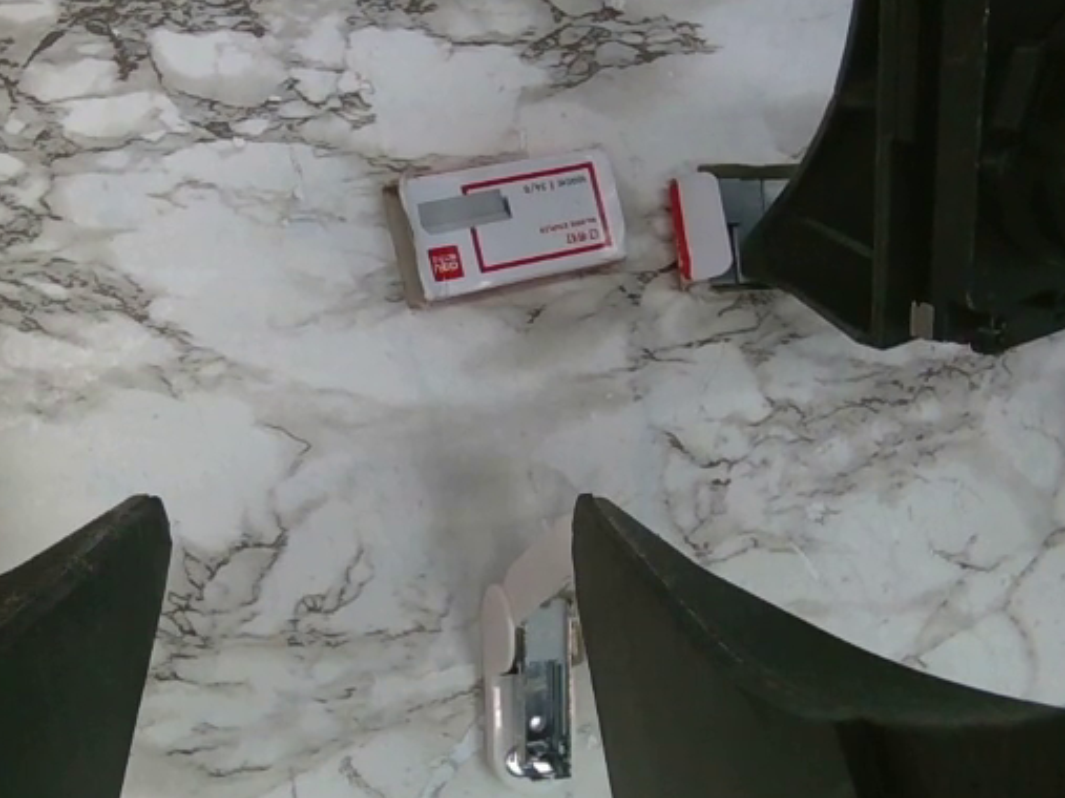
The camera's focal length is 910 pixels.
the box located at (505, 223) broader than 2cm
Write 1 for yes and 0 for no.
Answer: 1
